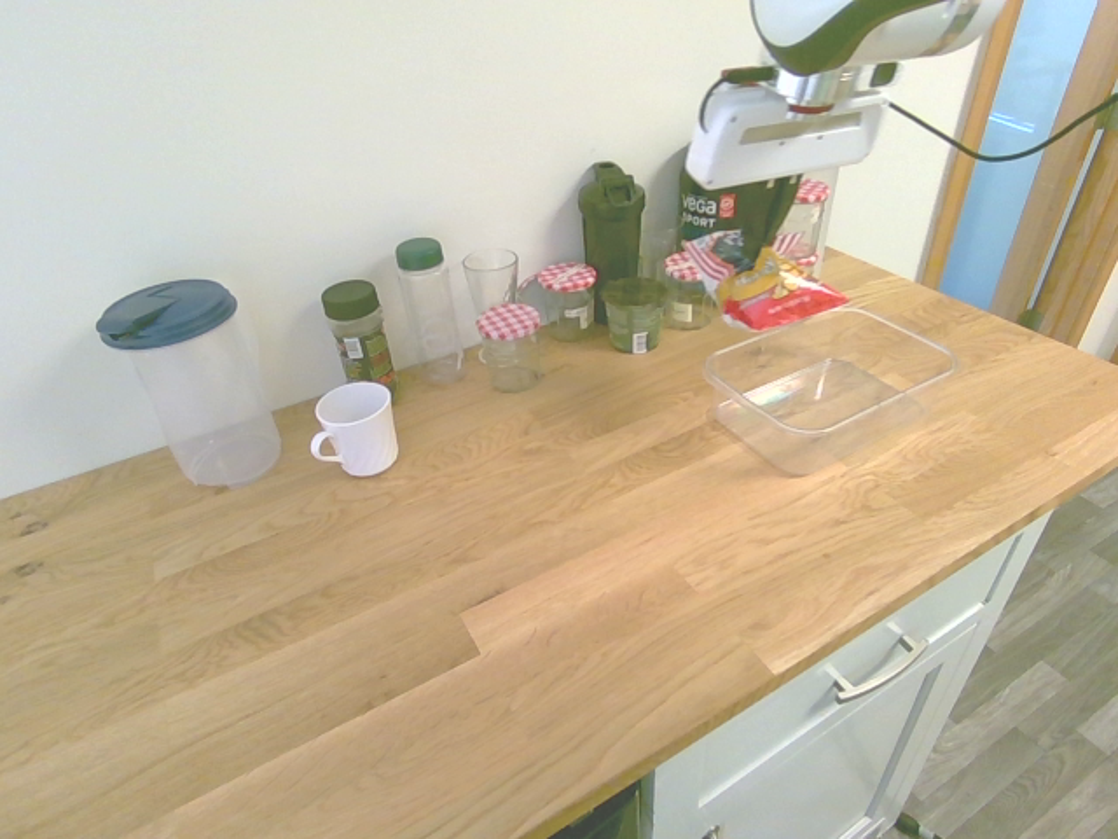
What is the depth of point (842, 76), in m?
0.56
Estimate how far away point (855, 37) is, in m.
0.42
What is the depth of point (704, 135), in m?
0.59
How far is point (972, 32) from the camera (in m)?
0.48
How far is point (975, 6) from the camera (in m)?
0.45
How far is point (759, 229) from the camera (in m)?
0.69
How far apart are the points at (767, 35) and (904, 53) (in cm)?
9.7
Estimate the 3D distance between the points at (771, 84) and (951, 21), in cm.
14.7
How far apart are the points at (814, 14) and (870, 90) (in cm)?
22.5
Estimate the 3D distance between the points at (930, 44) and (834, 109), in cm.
14.9
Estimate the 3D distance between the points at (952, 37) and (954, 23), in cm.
1.6
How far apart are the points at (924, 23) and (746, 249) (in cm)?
28.9
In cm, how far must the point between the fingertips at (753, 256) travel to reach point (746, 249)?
1.2
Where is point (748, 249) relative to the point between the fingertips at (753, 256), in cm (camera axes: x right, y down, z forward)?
-0.8, -0.5, -0.9
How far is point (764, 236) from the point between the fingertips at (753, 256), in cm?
3.2
